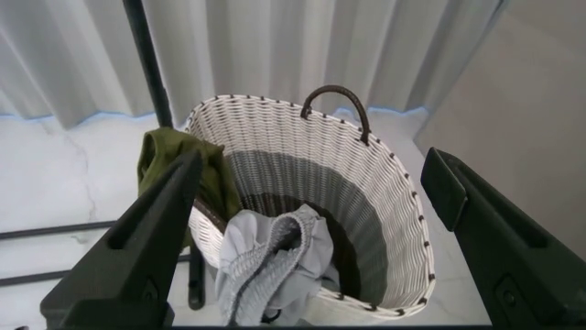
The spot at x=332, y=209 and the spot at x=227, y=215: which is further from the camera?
spot at x=332, y=209
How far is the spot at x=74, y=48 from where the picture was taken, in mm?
1054
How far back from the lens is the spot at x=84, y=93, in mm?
1174
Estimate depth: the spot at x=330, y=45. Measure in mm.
1077
